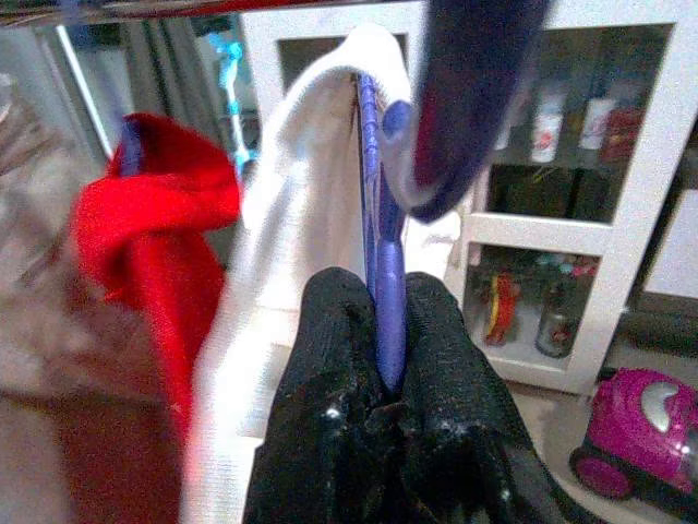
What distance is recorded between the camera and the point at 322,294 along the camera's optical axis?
8.3 cm

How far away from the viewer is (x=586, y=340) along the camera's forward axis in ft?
2.992

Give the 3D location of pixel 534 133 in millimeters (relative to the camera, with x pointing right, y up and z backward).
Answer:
(323, 213, -756)

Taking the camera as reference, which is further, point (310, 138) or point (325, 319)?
point (310, 138)

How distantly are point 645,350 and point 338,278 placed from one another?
1238 millimetres

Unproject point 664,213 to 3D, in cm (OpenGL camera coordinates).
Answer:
(54.2, 7.6, -75.0)

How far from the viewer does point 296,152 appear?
16.4 centimetres

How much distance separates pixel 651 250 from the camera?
2.574ft

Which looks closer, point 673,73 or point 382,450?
point 382,450

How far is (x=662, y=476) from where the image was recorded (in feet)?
2.569

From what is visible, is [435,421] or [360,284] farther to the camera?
[360,284]

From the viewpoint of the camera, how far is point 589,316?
2.892ft

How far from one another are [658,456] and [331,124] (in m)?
0.929

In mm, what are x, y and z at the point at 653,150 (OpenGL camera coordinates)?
(469, 164, -671)

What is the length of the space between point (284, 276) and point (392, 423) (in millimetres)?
120

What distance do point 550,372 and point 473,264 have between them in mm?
316

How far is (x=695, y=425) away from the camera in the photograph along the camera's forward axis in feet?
2.607

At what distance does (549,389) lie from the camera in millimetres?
1075

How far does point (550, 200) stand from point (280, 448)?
2.832 ft

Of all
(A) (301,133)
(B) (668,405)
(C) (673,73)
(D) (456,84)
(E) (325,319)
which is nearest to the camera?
(D) (456,84)

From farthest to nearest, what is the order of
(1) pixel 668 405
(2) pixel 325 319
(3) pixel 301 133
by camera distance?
(1) pixel 668 405 → (3) pixel 301 133 → (2) pixel 325 319

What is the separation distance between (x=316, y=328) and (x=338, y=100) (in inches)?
4.19

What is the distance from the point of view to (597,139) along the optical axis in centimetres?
71.2
